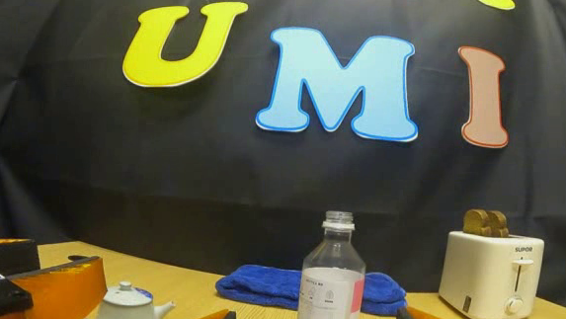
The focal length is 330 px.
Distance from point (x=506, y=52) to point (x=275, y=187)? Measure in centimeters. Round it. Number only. 75
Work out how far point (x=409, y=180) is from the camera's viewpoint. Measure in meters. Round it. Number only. 0.61
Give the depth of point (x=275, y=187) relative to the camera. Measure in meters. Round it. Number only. 0.62
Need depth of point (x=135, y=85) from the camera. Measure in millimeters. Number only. 699
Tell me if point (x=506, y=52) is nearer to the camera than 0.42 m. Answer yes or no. no
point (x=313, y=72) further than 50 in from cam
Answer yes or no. no
